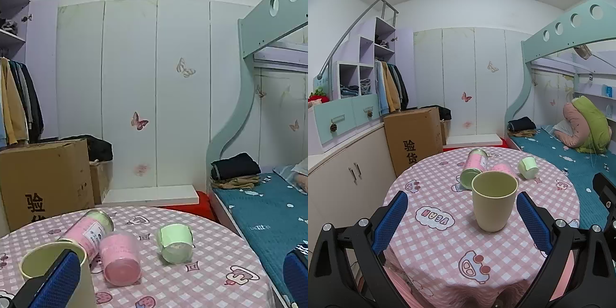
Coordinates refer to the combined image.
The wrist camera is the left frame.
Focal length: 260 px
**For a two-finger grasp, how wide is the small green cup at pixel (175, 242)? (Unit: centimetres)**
5

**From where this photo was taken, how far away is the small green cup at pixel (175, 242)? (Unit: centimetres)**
40

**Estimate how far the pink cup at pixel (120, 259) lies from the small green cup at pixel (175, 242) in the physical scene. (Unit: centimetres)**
10

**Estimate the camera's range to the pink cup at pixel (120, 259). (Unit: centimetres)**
34

